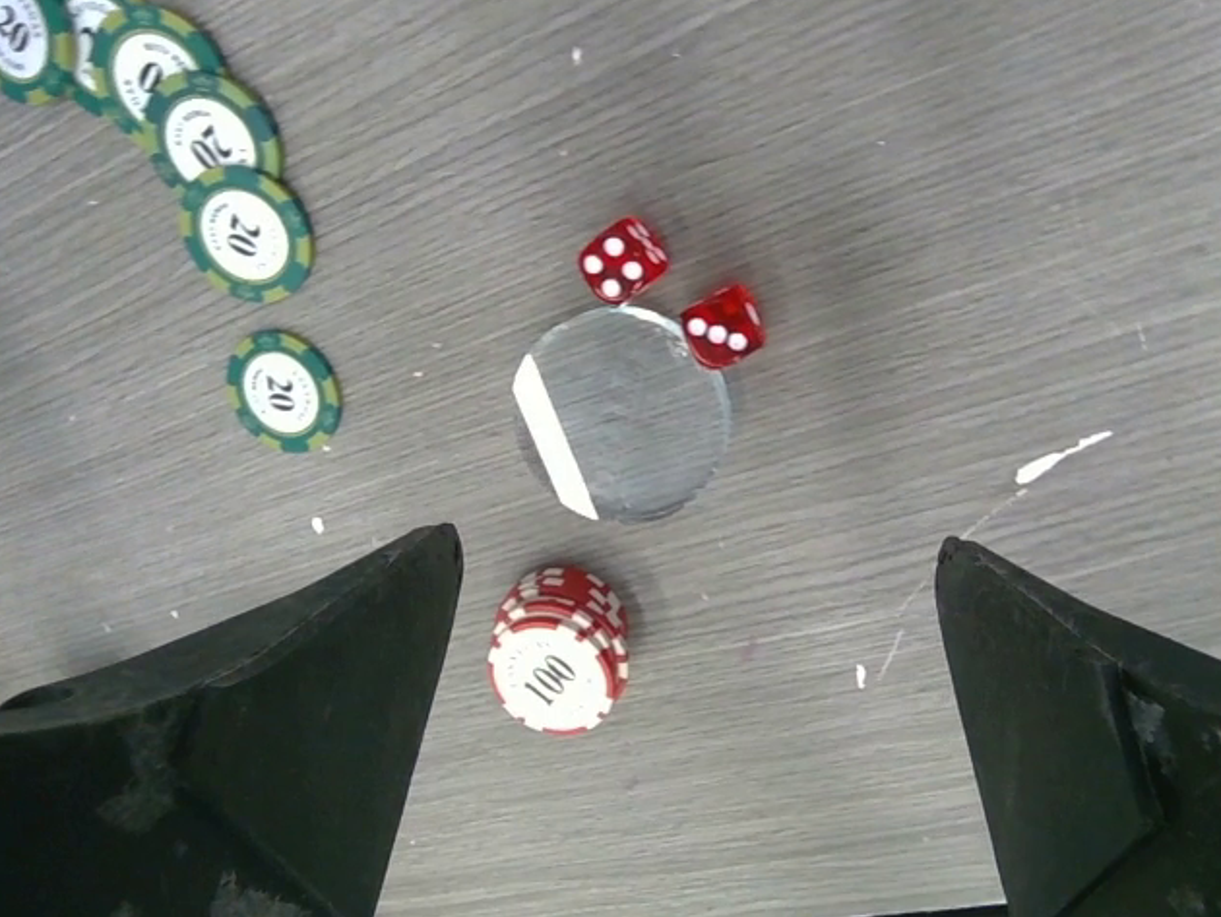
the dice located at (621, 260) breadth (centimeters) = 2
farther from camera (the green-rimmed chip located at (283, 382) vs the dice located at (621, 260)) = green-rimmed chip
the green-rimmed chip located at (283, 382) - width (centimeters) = 4
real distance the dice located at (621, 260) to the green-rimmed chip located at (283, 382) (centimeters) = 13
